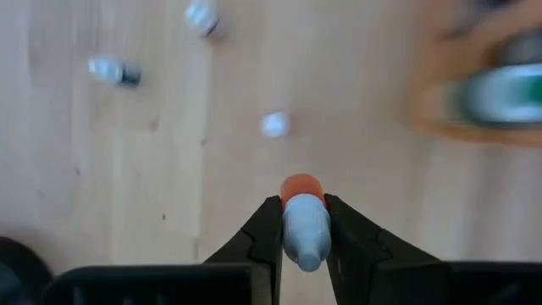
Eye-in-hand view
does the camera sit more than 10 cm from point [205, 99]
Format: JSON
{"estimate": true}
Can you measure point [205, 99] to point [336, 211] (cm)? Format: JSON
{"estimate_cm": 19.9}
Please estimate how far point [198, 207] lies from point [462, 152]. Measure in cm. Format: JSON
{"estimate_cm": 24.0}
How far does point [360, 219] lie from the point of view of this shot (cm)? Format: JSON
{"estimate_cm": 8.1}
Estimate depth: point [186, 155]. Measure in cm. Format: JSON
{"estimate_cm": 26.3}
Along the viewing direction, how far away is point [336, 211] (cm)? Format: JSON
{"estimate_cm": 8.7}
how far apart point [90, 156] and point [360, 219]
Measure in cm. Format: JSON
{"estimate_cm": 28.9}
